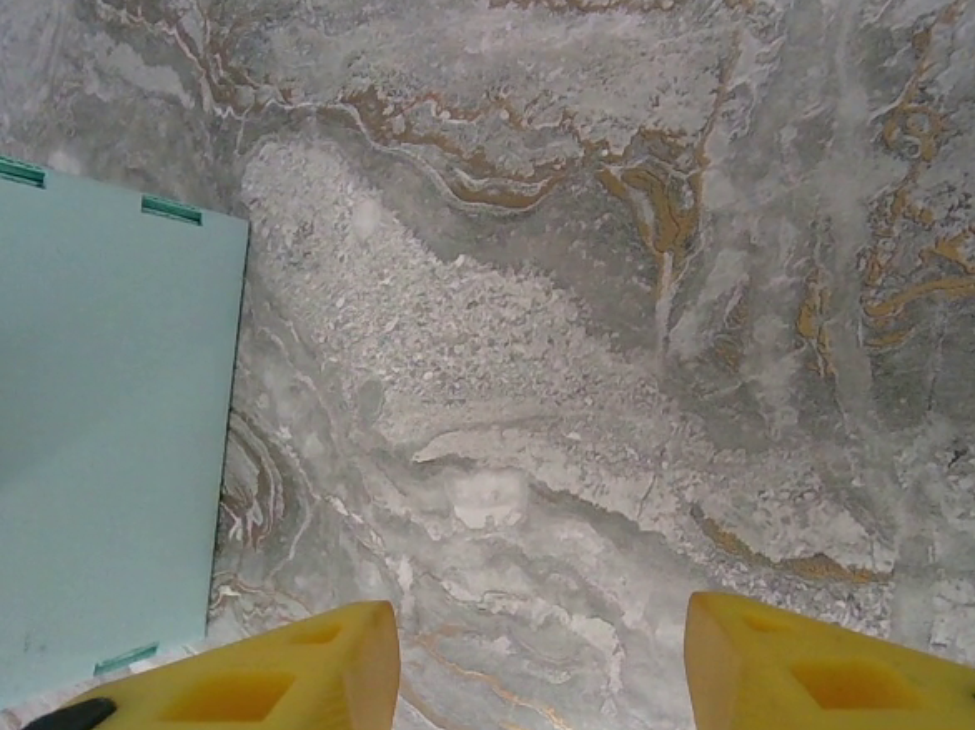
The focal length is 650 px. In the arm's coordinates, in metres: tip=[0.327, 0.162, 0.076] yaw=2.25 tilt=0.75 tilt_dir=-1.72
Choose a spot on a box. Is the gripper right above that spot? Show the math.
Box: pixel (100, 449)
Going straight down, the gripper lands at: (685, 559)
Offset right in the image ≈ -0.162 m
Offset up in the image ≈ 0.027 m
Image right, in the arm's axes = (cos(yaw), sin(yaw)) = (cos(2.25), sin(2.25)) = (-0.628, 0.778)
Image up, in the arm's axes = (-sin(yaw), cos(yaw)) = (-0.778, -0.628)
Move = offset right × image right + offset up × image up = -0.162 × (-0.628, 0.778) + 0.027 × (-0.778, -0.628) = (0.081, -0.143) m
New position = tip + move = (0.327, 0.162) + (0.081, -0.143) = (0.408, 0.019) m
Distance to move = √(0.081² + (-0.143)²) = 0.164 m
Lined up (within 0.02 m)? 0.164 ≥ 0.02, so no
